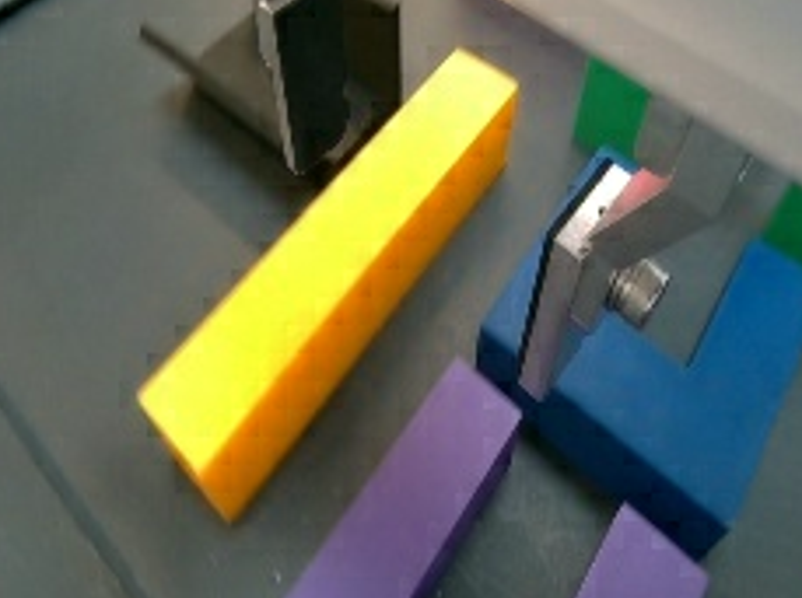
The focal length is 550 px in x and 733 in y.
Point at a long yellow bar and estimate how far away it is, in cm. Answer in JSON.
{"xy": [232, 400], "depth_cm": 19.8}
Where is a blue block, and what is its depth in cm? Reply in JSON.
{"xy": [667, 438], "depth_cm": 19.0}
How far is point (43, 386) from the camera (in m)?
0.249
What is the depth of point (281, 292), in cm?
21.7
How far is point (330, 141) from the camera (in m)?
0.185
